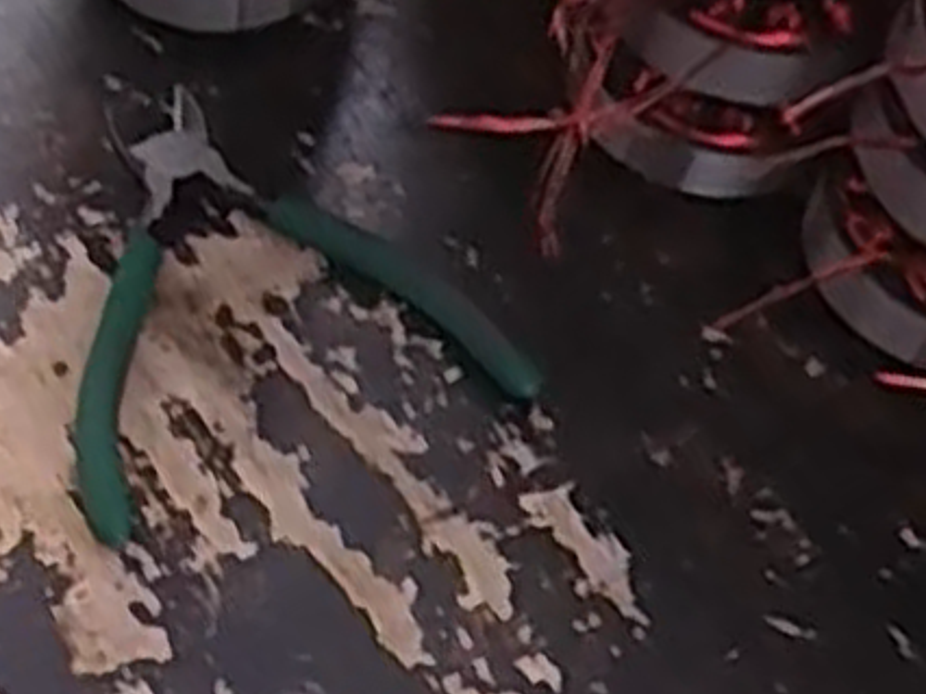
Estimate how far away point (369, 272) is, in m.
0.454
